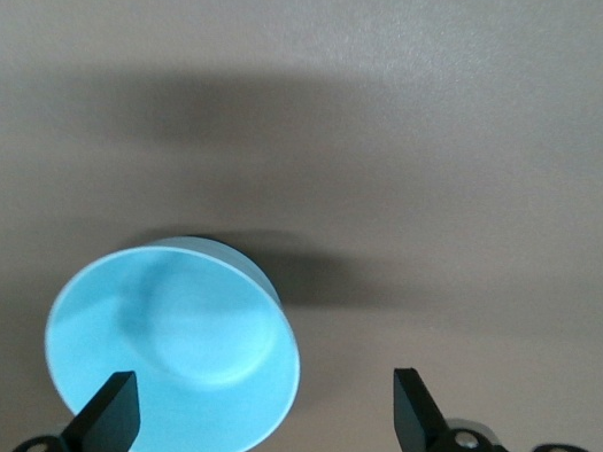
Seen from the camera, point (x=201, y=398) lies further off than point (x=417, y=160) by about 0.042 m.
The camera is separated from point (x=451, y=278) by 0.238 m.
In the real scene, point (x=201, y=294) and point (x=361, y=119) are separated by 0.128 m, point to point.
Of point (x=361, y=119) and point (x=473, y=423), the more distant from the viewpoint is point (x=473, y=423).
